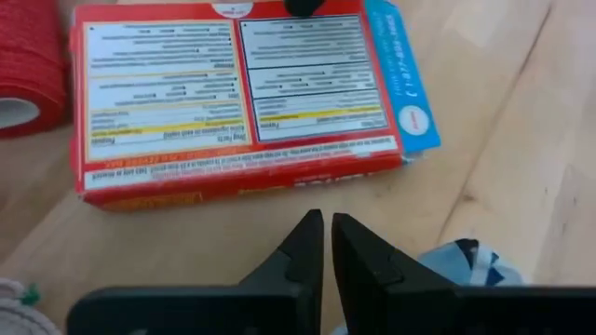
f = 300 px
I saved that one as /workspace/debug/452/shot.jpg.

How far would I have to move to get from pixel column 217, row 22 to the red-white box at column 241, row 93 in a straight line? 3.2 centimeters
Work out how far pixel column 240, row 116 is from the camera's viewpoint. 11.0 centimeters
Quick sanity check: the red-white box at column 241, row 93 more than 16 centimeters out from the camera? Nope
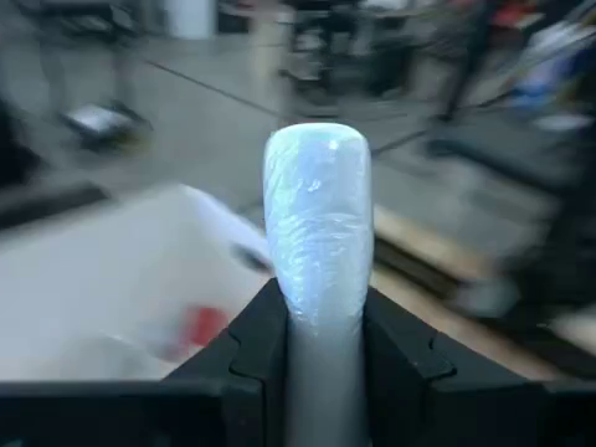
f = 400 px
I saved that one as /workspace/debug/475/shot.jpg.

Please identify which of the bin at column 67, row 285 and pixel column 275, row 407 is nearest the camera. Pixel column 275, row 407
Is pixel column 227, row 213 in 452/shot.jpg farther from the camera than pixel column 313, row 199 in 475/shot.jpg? Yep
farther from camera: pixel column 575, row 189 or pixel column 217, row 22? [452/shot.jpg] Pixel column 575, row 189
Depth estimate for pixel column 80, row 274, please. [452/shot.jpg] 10.7 centimeters
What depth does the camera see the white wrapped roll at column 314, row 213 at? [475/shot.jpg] 9.0 centimeters
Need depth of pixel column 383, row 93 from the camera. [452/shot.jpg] 12.3 centimeters
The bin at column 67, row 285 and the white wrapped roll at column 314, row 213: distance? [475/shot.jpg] 42.9 centimeters
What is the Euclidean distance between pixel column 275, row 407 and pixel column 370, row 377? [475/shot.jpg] 2.5 centimeters
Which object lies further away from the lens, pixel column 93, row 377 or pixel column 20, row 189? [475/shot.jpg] Pixel column 20, row 189
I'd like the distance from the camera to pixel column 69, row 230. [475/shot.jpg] 40.1 centimeters
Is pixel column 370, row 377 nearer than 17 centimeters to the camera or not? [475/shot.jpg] Yep
